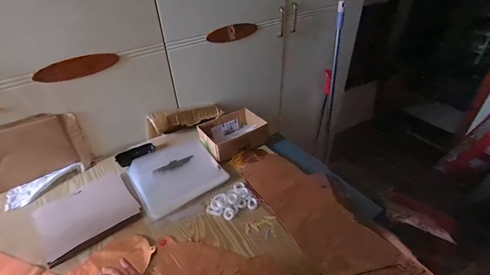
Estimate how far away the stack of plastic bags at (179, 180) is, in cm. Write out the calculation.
Edge pixels: (137, 194), (209, 153)
Physical size ≈ 23.5 cm
Apparent size = sqrt((209 - 137)^2 + (194 - 153)^2) = 83 px
Focal length ≈ 260 px
Depth = focal length * physical size / apparent size = 260 * 23.5 / 83 = 73.6 cm
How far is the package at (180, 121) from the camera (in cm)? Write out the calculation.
Edge pixels: (146, 127), (218, 106)
Physical size ≈ 25.9 cm
Apparent size = sqrt((218 - 146)^2 + (127 - 106)^2) = 75 px
Depth = focal length * physical size / apparent size = 260 * 25.9 / 75 = 89.8 cm
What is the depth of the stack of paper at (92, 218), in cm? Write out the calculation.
Edge pixels: (41, 239), (127, 187)
Physical size ≈ 24.1 cm
Apparent size = sqrt((127 - 41)^2 + (239 - 187)^2) = 100 px
Depth = focal length * physical size / apparent size = 260 * 24.1 / 100 = 62.7 cm
